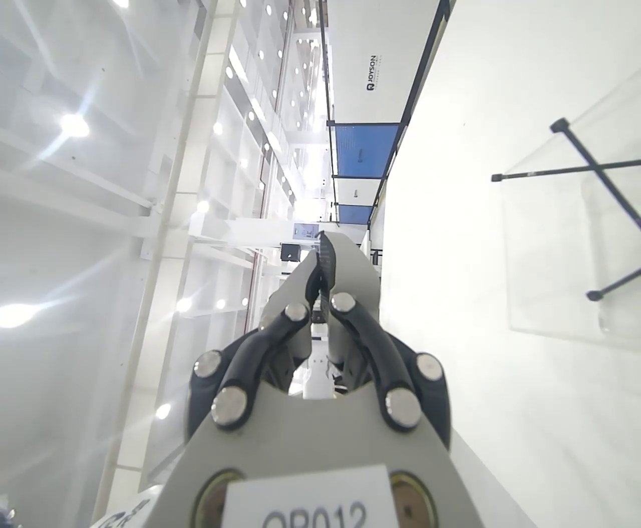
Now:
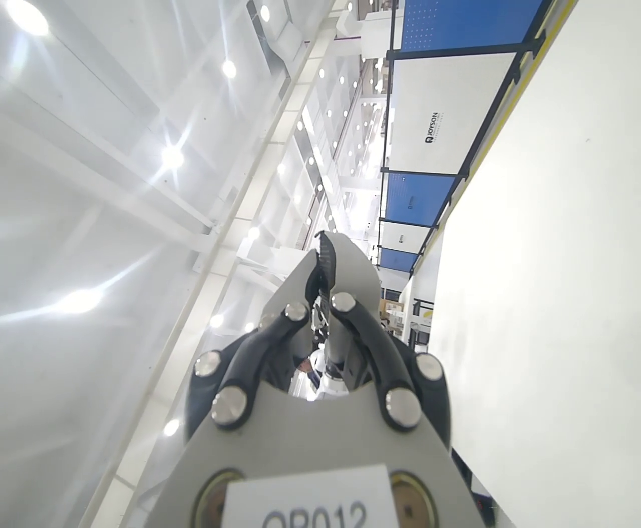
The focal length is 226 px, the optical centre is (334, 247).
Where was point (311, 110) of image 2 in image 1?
[239, 51]
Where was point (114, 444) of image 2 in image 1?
[107, 437]
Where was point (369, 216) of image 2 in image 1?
[323, 172]
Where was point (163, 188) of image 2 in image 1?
[72, 166]
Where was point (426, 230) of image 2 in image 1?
[378, 181]
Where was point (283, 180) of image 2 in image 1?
[222, 141]
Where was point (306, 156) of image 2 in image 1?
[244, 110]
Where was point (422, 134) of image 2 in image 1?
[363, 80]
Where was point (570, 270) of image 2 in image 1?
[455, 224]
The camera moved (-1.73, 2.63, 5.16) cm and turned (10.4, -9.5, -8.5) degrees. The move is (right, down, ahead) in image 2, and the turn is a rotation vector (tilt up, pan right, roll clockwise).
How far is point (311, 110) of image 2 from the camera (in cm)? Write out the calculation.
In image 1: (239, 51)
Lens distortion: small
With the camera's turn undone = (239, 51) rotated by (-10.4, 9.5, 8.5) degrees = (311, 113)
Disparity in y = 113 − 110 = 3 px, too small to triangulate
Estimated depth ≈ 468.6 cm
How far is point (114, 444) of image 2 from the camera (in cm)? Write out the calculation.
In image 1: (107, 437)
Lens distortion: small
With the camera's turn undone = (107, 437) rotated by (-10.4, 9.5, 8.5) degrees = (117, 444)
Disparity in x = 117 − 114 = 3 px, too small to triangulate
Estimated depth ≈ 311.0 cm
